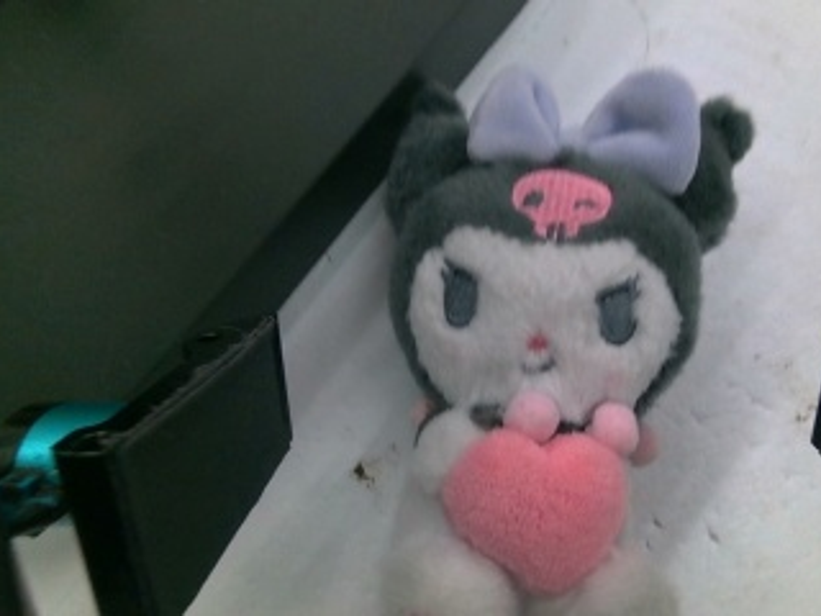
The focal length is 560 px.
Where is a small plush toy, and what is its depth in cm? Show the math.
Position in the image: (558, 222)
Edge pixels: (402, 341), (691, 344)
Apparent size = √((691 − 402)² + (344 − 341)²) = 289 px
True size ≈ 5.6 cm
Depth = focal length × true size ÷ apparent size = 560 × 5.6 ÷ 289 = 10.9 cm
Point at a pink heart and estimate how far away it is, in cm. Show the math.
Position in the image: (534, 496)
Edge pixels: (474, 444), (609, 551)
Apparent size = √((609 − 474)² + (551 − 444)²) = 172 px
True size ≈ 2.7 cm
Depth = focal length × true size ÷ apparent size = 560 × 2.7 ÷ 172 = 8.8 cm
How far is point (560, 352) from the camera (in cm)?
9.7
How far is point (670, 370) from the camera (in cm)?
10.6
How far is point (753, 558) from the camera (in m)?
0.14
